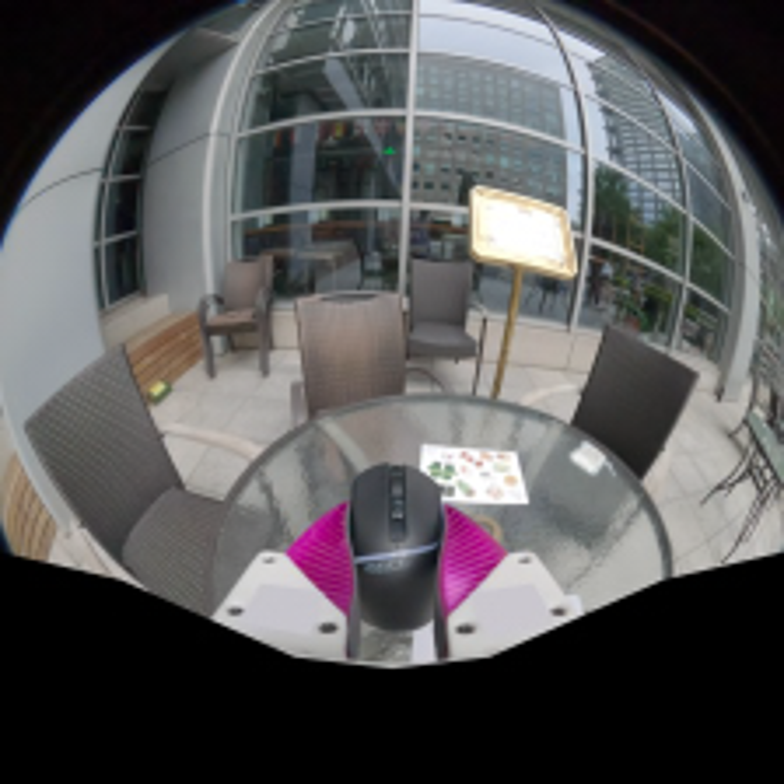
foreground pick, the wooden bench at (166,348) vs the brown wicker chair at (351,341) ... the brown wicker chair
